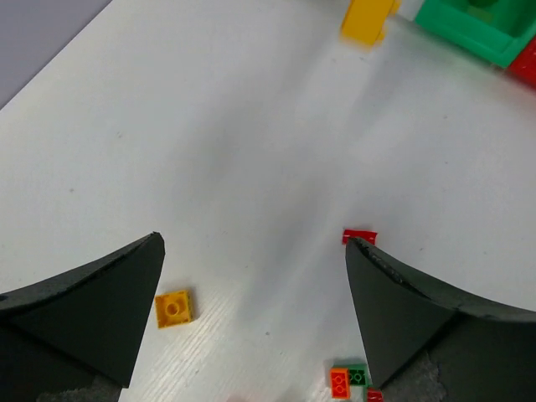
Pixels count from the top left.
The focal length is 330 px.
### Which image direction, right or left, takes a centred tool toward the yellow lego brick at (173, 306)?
left

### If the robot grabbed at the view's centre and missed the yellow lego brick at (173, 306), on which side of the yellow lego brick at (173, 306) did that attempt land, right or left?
right

